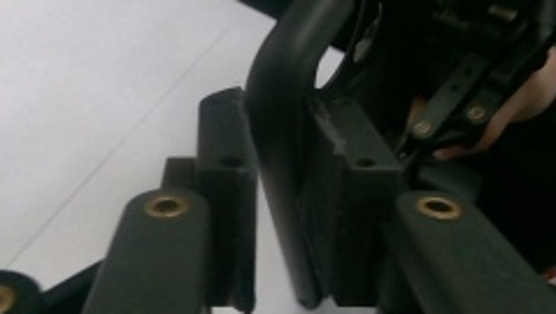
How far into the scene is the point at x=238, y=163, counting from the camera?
Roughly 8.7 cm from the viewpoint.

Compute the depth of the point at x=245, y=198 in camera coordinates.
Around 8.6 cm.

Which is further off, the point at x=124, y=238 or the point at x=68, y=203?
My answer is the point at x=68, y=203.

